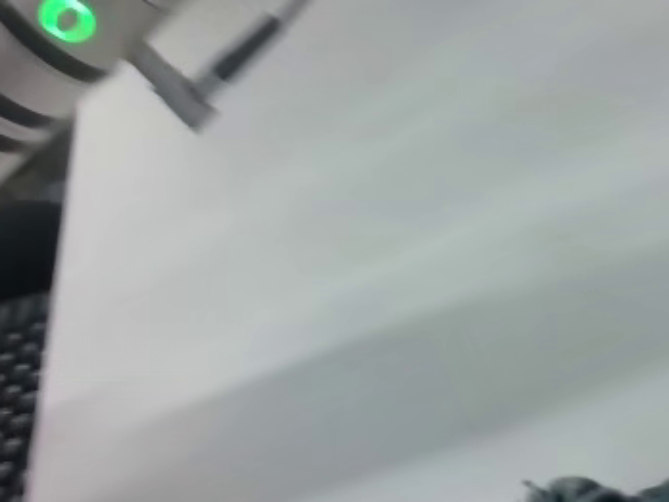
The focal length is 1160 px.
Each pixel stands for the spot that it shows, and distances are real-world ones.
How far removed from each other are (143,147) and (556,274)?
251mm

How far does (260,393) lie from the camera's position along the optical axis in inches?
16.43

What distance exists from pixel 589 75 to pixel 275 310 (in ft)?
0.509

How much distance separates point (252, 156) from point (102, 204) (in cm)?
7.7

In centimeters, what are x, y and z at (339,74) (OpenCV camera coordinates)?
(0.2, -8.1, 54.2)

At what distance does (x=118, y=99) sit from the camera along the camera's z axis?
0.616 metres

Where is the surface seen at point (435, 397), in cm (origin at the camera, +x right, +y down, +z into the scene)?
(3.3, 4.8, 37.9)

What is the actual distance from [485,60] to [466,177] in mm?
73

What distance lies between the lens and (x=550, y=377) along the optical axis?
0.362 meters

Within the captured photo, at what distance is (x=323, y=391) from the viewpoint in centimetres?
40.4

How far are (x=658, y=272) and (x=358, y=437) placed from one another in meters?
0.112

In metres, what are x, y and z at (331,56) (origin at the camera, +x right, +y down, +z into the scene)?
(-0.001, -0.091, 0.556)

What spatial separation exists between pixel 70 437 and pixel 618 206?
0.723 ft

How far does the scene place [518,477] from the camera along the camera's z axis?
1.122 feet

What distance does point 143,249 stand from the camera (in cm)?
51.2

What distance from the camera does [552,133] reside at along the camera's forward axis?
446mm

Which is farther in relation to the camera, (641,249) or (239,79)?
(239,79)

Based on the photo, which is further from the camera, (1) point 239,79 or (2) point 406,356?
(1) point 239,79

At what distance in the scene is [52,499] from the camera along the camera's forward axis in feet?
1.404

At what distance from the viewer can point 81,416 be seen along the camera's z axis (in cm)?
45.3

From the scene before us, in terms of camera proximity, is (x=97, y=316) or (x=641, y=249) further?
(x=97, y=316)
